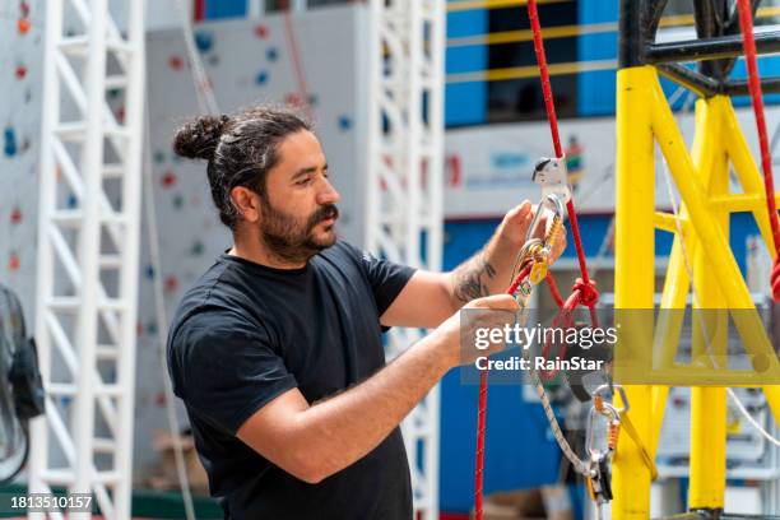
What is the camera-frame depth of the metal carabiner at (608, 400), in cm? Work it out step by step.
Opposite edges: (592, 391), (629, 408)
Physical size across the view ≈ 8.9 cm
Size in pixels = √((629 - 592)² + (408 - 391)²) = 41 px
Focal length ≈ 1070 px
Distance = focal length × physical size / size in pixels = 1070 × 8.9 / 41 = 232.3 cm
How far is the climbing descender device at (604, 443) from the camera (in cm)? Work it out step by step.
Opposite edges: (613, 384), (593, 499)
Physical size across the view ≈ 24.4 cm
Size in pixels = √((613 - 593)² + (499 - 384)²) = 117 px
Distance = focal length × physical size / size in pixels = 1070 × 24.4 / 117 = 223.1 cm
